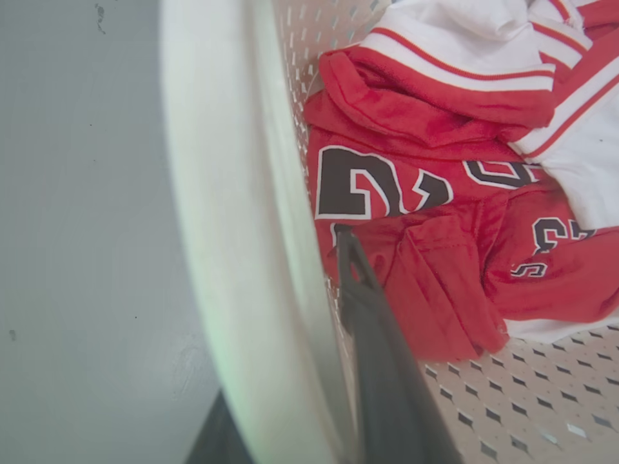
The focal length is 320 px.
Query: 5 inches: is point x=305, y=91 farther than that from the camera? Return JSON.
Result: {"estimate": true}
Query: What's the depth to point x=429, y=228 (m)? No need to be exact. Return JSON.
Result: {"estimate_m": 0.18}
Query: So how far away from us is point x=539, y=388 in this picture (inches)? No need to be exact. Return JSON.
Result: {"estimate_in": 6}
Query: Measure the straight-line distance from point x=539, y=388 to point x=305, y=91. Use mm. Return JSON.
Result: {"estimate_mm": 196}
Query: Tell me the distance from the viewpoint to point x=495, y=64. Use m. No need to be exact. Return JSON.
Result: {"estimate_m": 0.16}
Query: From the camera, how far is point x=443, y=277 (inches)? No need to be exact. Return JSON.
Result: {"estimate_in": 7}
